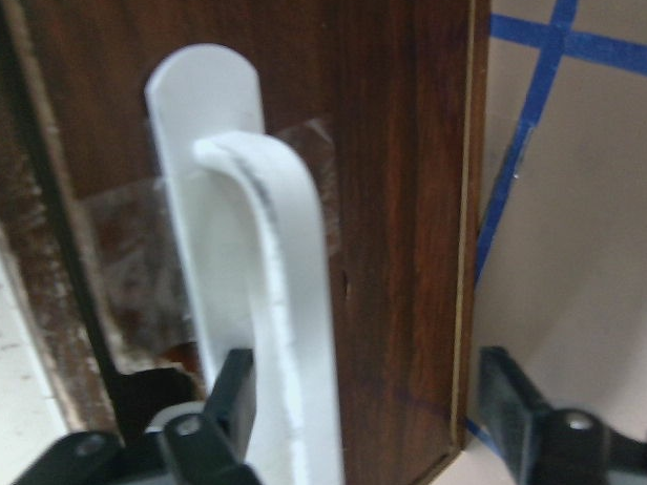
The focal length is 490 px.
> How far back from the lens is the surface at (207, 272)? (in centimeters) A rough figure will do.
14cm
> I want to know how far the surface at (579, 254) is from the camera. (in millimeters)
223mm
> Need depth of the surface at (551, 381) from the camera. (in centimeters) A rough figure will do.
26cm
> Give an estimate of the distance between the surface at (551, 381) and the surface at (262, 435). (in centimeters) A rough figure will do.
17cm
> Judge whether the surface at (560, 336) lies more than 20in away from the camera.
no
